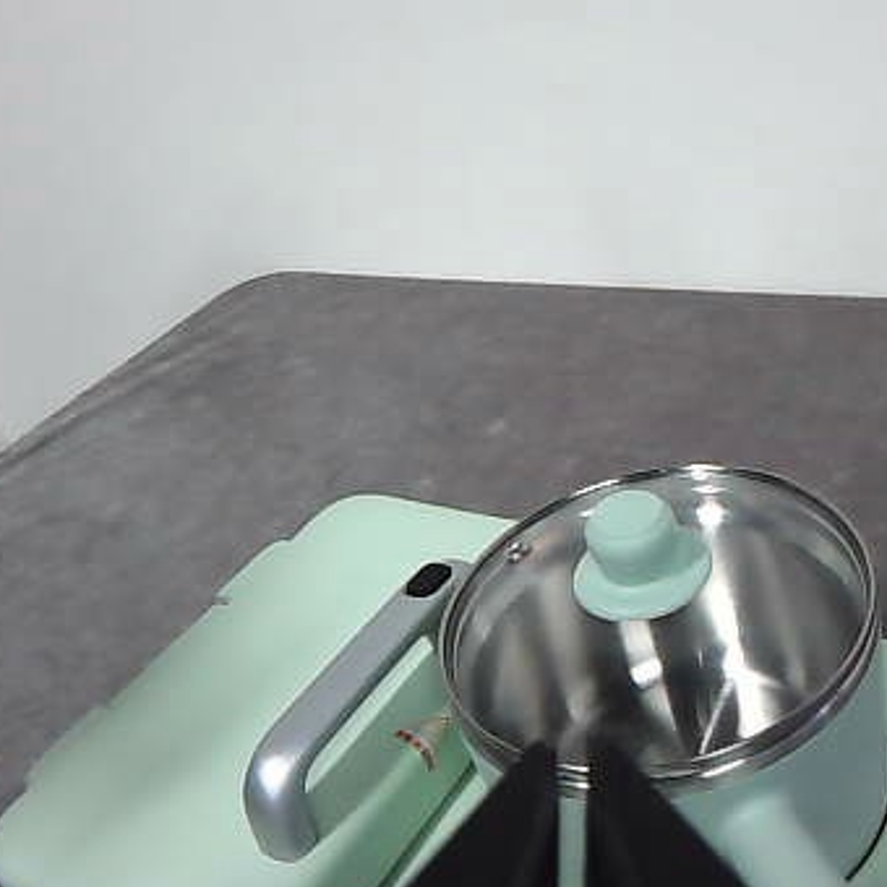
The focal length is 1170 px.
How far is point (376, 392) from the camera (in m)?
0.90
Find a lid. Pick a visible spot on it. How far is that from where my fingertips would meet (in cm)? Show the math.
Where the fingertips would meet: pixel (575, 779), depth: about 12.3 cm
Lid: pixel (682, 611), depth: about 40.9 cm
Ahead = object depth - fingertip depth = 40.9 - 12.3 = 28.6 cm
Right of the fingertips: about 4.0 cm
Down from the fingertips: about 1.0 cm
Total distance = sqrt(ahead^2 + right^2 + down^2) = sqrt(28.6^2 + 4.0^2 + 1.0^2) = 28.9 cm
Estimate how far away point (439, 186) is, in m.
0.98
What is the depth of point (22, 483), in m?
0.91
